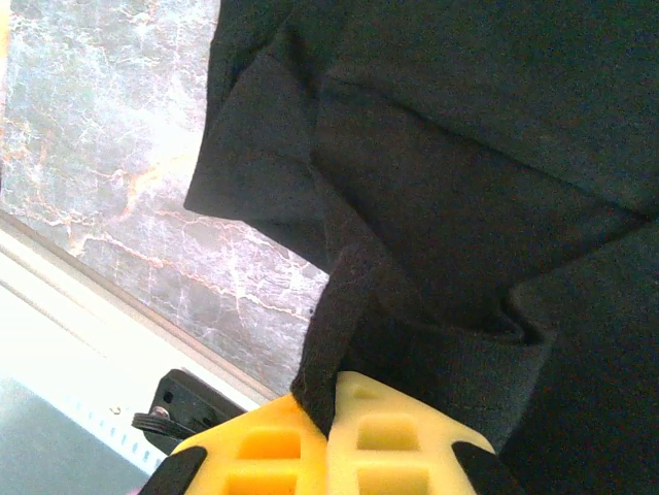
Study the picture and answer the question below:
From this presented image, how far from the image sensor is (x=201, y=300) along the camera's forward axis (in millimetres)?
236

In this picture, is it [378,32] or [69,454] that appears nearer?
[378,32]

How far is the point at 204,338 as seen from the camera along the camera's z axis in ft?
0.80

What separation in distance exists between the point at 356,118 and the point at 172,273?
0.14m

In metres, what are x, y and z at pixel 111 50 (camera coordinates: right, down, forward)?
(-0.106, -0.099, 0.201)

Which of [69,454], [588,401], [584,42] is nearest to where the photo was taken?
[584,42]

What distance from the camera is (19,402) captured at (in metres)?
0.34

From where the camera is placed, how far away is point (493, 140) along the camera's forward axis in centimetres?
15.6

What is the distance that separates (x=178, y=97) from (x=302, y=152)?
75mm

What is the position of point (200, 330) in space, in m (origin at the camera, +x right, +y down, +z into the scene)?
(-0.075, 0.050, 0.244)

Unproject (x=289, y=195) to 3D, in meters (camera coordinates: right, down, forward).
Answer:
(-0.015, -0.023, 0.175)

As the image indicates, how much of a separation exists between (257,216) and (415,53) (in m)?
0.10

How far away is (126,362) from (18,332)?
0.345ft

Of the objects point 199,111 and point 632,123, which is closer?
point 632,123

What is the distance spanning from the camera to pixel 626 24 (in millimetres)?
133

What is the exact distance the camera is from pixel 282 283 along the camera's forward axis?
212mm

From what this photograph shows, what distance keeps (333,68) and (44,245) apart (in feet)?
0.75

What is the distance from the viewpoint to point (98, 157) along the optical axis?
226 mm

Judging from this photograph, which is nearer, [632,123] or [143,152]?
[632,123]

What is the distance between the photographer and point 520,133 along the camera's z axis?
0.499 ft

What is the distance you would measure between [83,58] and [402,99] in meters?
0.17

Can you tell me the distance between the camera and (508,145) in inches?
6.09

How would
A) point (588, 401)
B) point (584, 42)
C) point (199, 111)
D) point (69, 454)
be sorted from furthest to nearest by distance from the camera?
point (69, 454)
point (199, 111)
point (588, 401)
point (584, 42)
